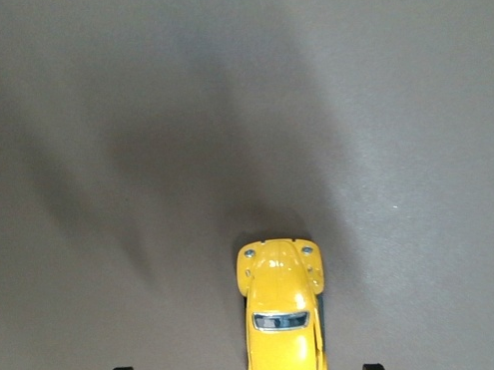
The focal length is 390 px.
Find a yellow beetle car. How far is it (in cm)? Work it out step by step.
Position in the image: (280, 277)
Edges: (245, 330), (322, 324)
Size in the image = sqrt((322 - 245)^2 + (330 - 324)^2) = 77 px
Real size ≈ 3.9 cm
Depth = focal length * real size / size in the image = 390 * 3.9 / 77 = 19.8 cm
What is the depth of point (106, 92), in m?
0.202
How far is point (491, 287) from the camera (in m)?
0.211
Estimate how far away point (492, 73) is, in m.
0.188
